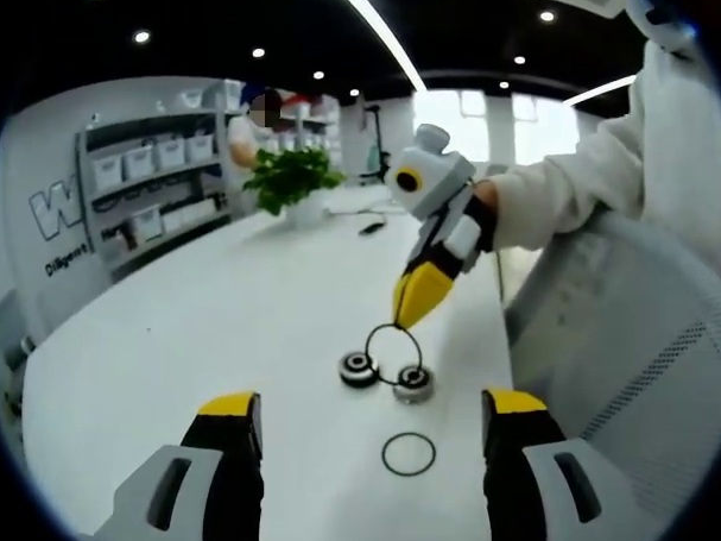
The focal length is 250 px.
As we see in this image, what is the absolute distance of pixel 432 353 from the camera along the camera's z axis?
10.82 inches

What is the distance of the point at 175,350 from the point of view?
12.15 inches

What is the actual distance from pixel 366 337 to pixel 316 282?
0.193 meters

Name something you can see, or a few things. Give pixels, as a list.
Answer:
- thin black rubber ring (393,351)

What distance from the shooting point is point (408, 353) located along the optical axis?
11.05 inches

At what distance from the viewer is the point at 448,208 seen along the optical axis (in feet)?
0.744

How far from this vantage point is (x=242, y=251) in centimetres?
72.5

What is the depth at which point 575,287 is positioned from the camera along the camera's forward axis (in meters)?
0.220

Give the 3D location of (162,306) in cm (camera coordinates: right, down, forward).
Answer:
(-46.1, 7.8, 44.9)

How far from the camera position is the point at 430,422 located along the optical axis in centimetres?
19.2

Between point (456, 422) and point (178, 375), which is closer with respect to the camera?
point (456, 422)

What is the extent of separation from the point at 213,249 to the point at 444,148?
87.4 centimetres

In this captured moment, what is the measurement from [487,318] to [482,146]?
5.273 m

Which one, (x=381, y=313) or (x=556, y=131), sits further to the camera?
(x=556, y=131)

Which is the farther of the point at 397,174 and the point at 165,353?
the point at 165,353

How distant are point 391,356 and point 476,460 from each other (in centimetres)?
15.6

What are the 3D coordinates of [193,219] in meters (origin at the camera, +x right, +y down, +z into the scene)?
(-1.718, -0.534, 2.144)

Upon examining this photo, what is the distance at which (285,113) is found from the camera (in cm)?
312.4
